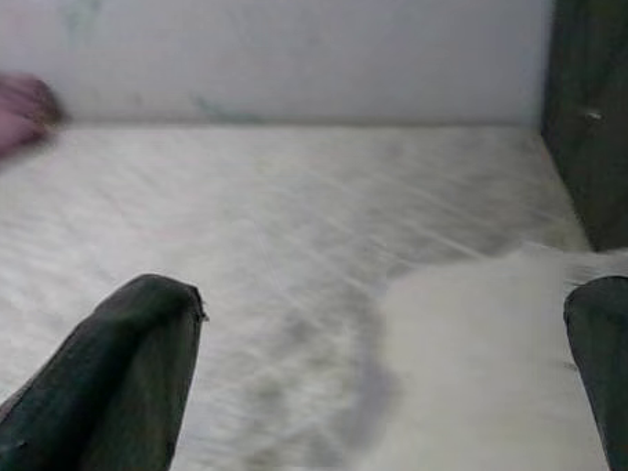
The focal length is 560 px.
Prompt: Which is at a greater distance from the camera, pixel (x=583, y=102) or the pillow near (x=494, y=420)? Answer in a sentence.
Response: My answer is pixel (x=583, y=102).

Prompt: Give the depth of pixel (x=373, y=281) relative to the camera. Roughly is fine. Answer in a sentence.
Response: The depth is 795 millimeters.

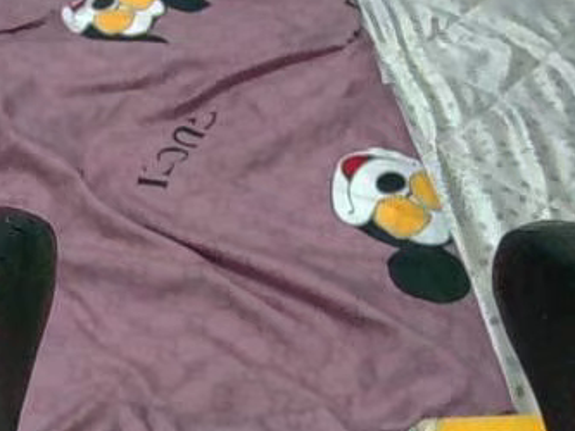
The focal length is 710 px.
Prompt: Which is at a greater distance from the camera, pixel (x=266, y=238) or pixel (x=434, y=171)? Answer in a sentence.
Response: My answer is pixel (x=434, y=171).

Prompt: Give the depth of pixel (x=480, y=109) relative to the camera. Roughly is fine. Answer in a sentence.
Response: The depth is 591 millimeters.

